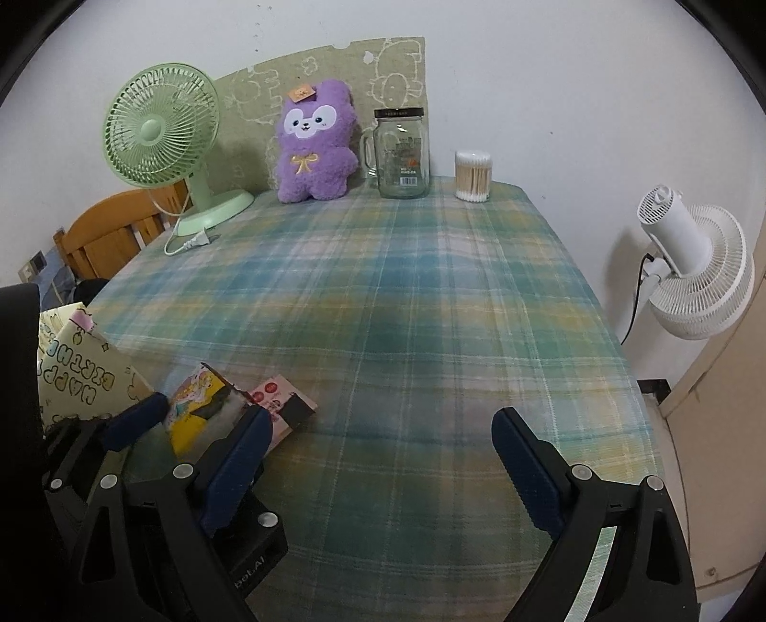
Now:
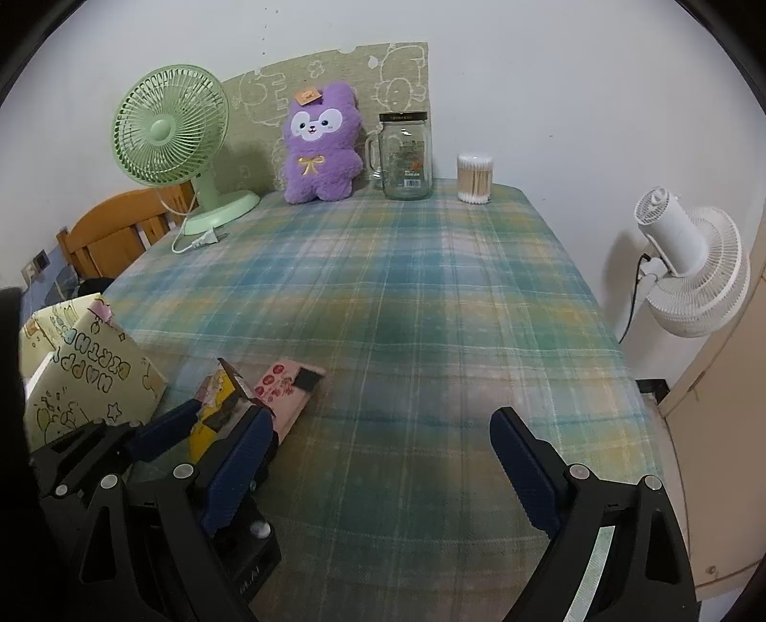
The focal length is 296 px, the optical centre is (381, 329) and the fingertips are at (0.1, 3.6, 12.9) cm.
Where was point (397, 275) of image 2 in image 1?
[390, 278]
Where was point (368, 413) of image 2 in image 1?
[357, 428]
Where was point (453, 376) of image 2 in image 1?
[448, 389]
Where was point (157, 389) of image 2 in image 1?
[142, 397]
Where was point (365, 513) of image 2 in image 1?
[352, 532]
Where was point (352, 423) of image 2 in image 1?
[340, 439]
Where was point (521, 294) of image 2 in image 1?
[520, 297]
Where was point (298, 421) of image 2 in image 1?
[284, 436]
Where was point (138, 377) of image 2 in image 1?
[123, 387]
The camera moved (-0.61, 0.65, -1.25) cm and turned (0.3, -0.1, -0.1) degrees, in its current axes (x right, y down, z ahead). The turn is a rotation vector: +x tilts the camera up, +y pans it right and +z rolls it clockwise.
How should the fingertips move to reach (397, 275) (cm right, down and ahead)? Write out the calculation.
Same point in image 1: (390, 278)
Lens distortion: small
Corrected for the turn = (390, 278) rotated by (-0.3, 0.1, 0.1) degrees = (391, 280)
Disparity in x = 391 - 397 = -6 px, too small to triangulate
Estimated depth: about 27.5 cm
Right of the camera = (x - centre x) * depth / focal length = (397 - 381) * 27.5 / 296 = 1.5 cm
Down from the camera = (y - centre y) * depth / focal length = (275 - 329) * 27.5 / 296 = -5.0 cm
Offset = (right, down, depth) - fingertips = (1.5, -5.0, 27.5) - (0.1, 3.6, 12.9) = (1.4, -8.6, 14.6) cm
Would the fingertips close on that exact spot? no
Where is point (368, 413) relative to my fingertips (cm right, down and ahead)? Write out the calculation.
Same point in image 1: (357, 428)
Lens distortion: too large to triangulate
Estimated depth: about 17.2 cm
Right of the camera: about -0.7 cm
Down from the camera: about 5.1 cm
Offset = (right, down, depth) - fingertips = (-0.7, 5.1, 17.2) - (0.1, 3.6, 12.9) = (-0.8, 1.5, 4.3) cm
Would the fingertips close on that exact spot? no
